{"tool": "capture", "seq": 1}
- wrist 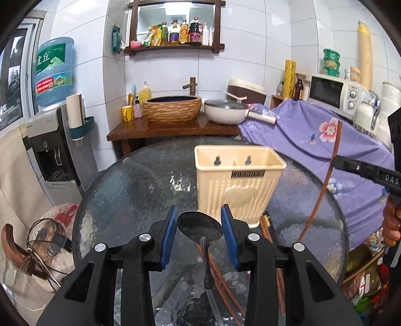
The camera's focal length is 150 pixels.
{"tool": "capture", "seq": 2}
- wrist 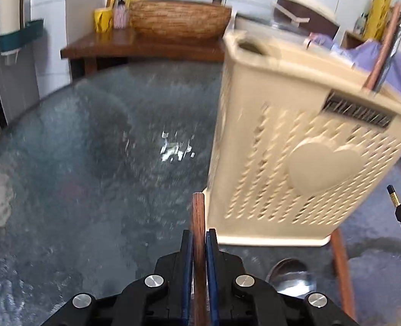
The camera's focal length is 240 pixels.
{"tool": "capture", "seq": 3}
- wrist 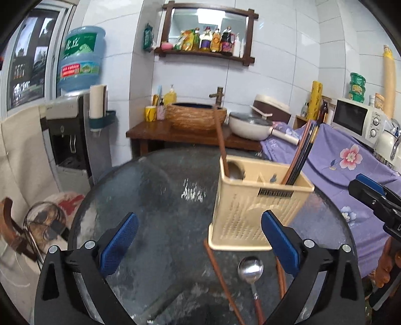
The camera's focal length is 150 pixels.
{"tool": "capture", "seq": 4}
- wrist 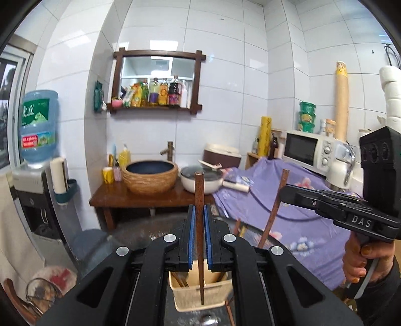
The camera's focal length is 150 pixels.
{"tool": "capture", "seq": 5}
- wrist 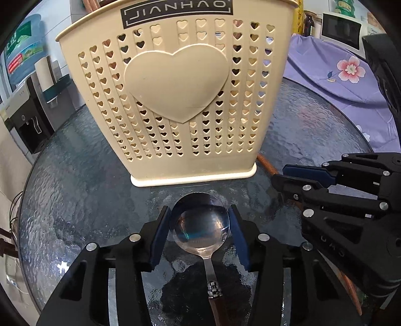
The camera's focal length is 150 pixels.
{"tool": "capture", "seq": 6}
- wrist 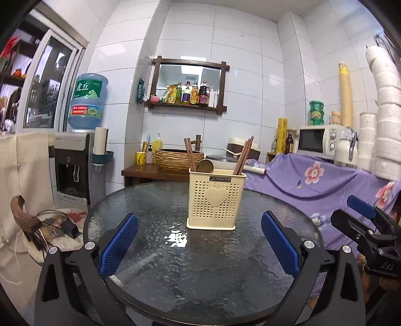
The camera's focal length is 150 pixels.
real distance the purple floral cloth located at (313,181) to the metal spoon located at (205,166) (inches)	31.6
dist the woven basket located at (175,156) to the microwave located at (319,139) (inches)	41.9
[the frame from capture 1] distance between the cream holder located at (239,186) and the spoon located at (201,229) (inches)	4.7
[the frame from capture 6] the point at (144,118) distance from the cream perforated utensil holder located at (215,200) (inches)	50.0
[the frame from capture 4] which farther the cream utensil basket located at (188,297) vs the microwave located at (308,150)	microwave
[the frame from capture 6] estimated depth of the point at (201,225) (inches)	15.4
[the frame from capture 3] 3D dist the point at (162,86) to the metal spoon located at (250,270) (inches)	49.8
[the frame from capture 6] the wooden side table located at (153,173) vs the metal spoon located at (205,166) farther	wooden side table
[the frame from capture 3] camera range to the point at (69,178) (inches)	27.4
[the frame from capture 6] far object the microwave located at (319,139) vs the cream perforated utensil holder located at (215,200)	microwave
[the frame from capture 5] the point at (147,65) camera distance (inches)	2.5
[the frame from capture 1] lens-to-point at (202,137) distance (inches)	28.3
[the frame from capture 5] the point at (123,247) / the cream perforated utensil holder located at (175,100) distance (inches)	3.4
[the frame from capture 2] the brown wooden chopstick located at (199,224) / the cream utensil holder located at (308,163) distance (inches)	2.9
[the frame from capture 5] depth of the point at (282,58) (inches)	2.4
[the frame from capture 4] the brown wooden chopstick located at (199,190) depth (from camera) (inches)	4.3
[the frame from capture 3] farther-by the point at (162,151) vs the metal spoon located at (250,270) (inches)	16.3
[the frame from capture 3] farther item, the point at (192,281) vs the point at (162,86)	point at (162,86)
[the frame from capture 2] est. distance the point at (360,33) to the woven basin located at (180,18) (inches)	39.8
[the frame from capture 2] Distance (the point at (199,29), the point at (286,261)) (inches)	28.9
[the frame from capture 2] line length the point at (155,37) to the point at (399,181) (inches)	31.4
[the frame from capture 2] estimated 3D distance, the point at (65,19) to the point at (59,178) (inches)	28.6
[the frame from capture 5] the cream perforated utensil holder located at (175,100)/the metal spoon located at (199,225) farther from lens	metal spoon
